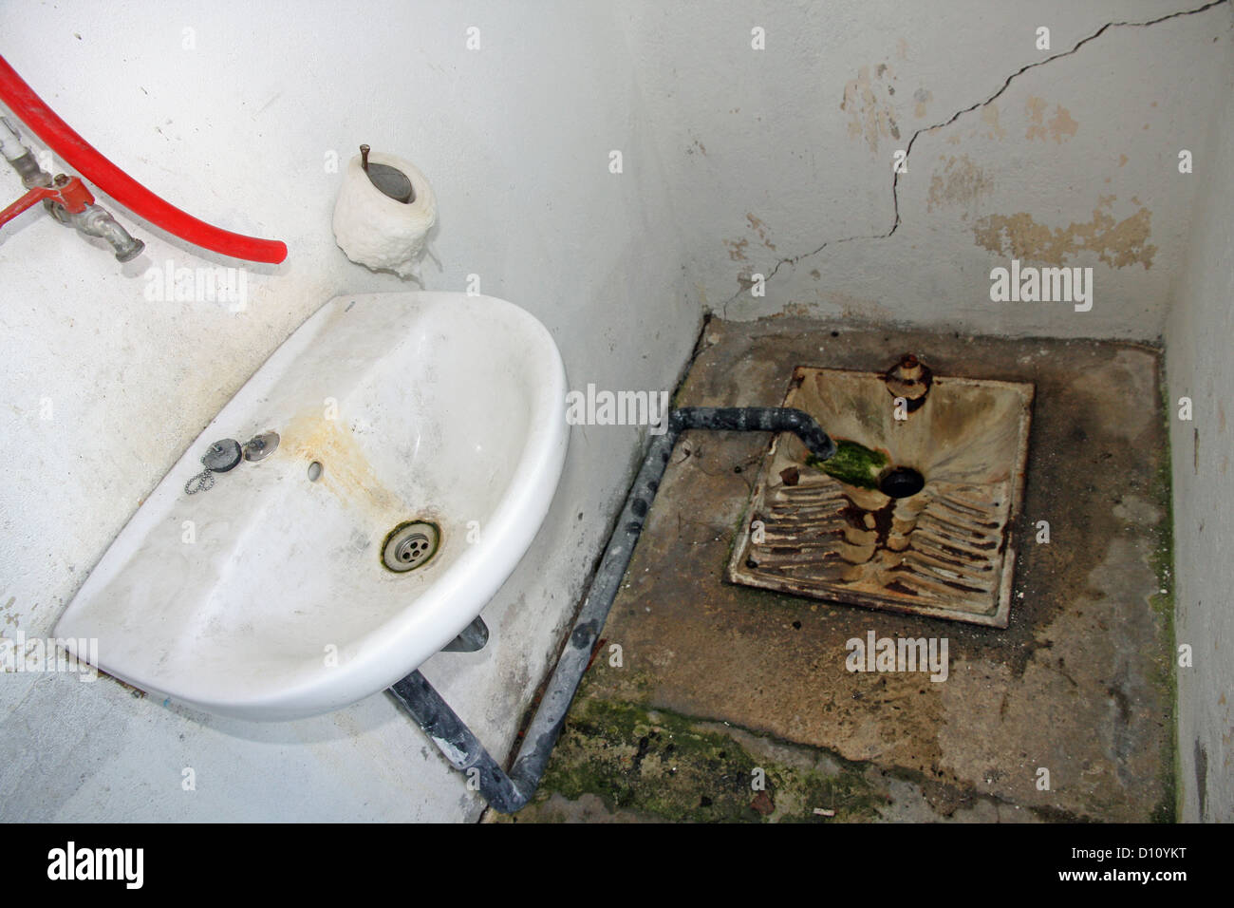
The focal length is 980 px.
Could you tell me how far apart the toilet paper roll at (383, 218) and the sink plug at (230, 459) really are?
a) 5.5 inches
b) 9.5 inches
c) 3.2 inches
b)
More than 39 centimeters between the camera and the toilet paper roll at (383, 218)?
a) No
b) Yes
b)
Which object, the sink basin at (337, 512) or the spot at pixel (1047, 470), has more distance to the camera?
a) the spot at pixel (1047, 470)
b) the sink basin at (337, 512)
a)
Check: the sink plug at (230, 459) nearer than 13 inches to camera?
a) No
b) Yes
a)
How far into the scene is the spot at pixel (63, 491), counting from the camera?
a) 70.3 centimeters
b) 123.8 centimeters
a)
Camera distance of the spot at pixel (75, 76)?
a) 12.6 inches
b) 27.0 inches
b)
